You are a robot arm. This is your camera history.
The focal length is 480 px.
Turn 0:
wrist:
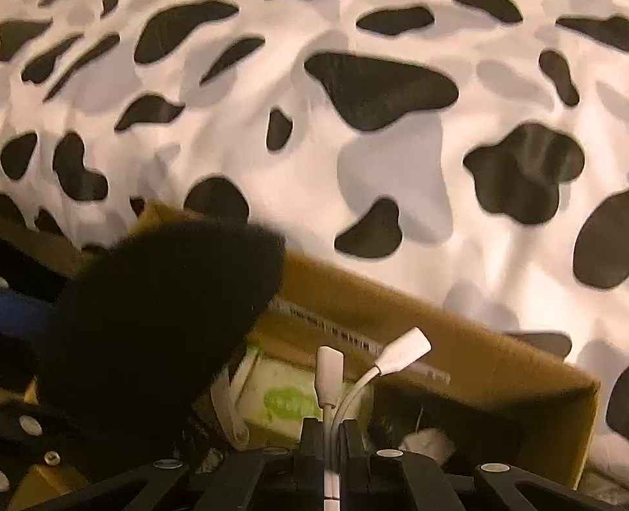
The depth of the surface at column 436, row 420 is 28.4 centimetres.
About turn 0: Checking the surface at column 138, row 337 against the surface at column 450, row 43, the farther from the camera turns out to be the surface at column 450, row 43.
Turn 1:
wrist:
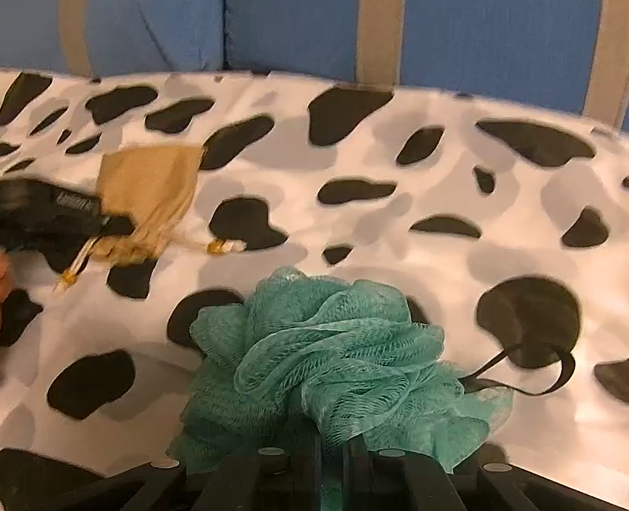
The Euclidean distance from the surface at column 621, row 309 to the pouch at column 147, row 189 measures 36.9 centimetres.
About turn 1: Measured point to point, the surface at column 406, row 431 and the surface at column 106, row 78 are 60.0 centimetres apart.
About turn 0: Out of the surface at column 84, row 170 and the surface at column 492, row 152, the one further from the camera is the surface at column 84, row 170.
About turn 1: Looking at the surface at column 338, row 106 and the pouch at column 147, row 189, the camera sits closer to the pouch at column 147, row 189.
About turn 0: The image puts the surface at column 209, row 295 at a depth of 19.1 centimetres.
